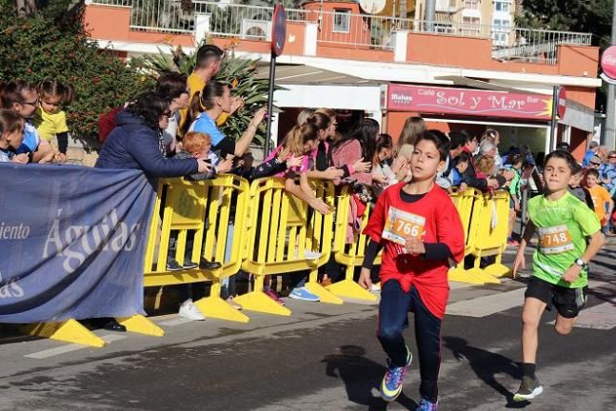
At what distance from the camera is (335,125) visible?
41.1ft

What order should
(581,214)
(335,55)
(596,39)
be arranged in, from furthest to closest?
(596,39)
(335,55)
(581,214)

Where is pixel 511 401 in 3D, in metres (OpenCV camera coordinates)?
(1.28, 1.24, 7.61)

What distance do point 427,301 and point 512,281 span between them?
920 centimetres

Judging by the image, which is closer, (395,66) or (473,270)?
(473,270)

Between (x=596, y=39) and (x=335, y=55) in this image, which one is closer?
(x=335, y=55)

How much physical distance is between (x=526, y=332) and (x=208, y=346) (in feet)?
8.29

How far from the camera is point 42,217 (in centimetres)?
900

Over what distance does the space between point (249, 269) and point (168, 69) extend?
26.6ft

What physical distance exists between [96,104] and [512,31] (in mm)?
26618

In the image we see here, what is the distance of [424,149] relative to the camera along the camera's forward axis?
23.2ft

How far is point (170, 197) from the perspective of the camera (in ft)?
33.7

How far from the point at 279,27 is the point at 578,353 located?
18.4ft

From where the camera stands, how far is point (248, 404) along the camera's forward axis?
7.16m

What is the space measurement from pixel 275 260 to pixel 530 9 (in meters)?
38.1

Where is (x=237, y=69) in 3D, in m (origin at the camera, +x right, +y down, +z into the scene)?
(-1.11, -2.14, 19.07)

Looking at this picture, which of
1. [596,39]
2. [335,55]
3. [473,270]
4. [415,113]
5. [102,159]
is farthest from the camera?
[596,39]

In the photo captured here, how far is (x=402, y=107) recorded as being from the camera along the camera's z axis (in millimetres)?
28482

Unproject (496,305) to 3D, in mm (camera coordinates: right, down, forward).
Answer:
(2034, 1084, 13023)

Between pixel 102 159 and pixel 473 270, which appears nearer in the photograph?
pixel 102 159

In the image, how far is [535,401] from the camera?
7787 millimetres

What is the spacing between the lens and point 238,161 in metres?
11.2

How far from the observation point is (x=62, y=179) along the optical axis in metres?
9.15
